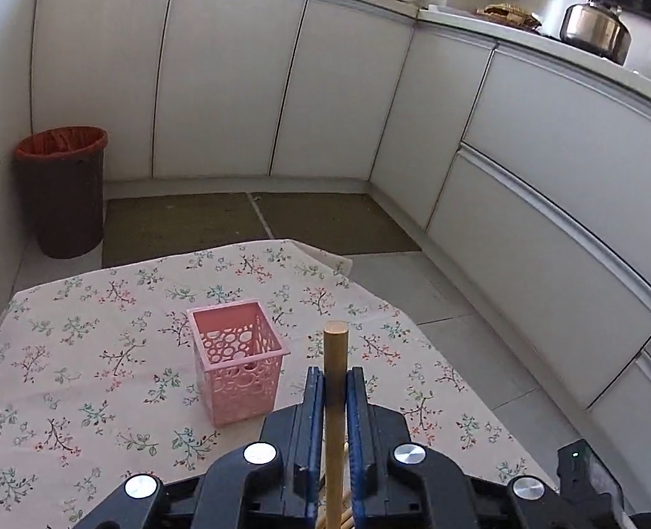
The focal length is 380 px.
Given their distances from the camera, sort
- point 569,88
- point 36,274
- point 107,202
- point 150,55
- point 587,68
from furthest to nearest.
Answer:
point 107,202
point 150,55
point 36,274
point 569,88
point 587,68

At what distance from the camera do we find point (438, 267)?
122.2cm

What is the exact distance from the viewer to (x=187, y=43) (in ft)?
2.990

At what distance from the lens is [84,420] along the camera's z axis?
12.38 inches

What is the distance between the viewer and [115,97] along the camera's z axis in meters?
0.915

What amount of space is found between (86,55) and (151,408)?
0.988m

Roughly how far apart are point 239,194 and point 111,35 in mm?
712

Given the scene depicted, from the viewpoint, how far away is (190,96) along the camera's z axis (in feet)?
3.338

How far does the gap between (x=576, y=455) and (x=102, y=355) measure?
0.490 meters

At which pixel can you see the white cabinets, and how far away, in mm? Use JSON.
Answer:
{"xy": [226, 78], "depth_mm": 1029}

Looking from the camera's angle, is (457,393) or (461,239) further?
(461,239)

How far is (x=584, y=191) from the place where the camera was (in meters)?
0.696

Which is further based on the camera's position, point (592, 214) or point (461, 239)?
point (461, 239)

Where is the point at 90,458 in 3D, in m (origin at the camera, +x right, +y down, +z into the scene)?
(-0.230, 0.182, 0.284)

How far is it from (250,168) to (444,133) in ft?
2.114

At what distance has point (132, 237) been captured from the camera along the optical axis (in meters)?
0.998

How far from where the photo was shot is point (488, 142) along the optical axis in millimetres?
937

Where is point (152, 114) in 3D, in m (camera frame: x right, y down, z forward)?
(-0.516, -0.453, 0.999)
